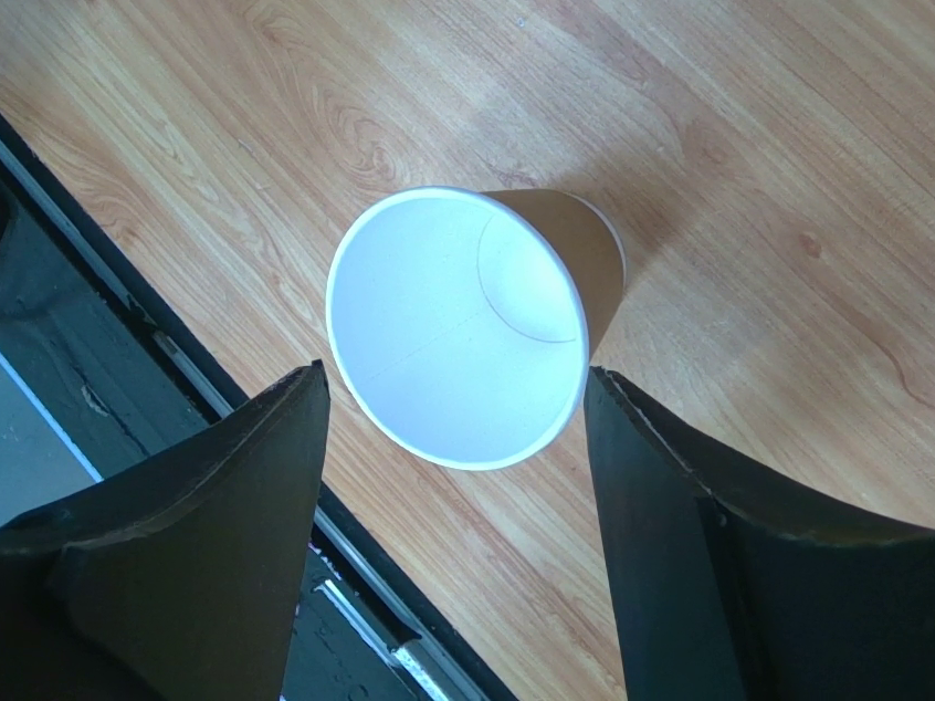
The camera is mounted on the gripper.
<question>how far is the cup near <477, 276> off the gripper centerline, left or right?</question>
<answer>9 mm to the right</answer>
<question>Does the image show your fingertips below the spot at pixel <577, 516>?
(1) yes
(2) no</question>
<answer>2</answer>
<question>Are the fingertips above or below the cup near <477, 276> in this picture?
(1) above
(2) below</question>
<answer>2</answer>
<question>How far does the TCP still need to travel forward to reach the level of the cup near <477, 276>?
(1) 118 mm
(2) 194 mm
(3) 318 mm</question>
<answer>1</answer>
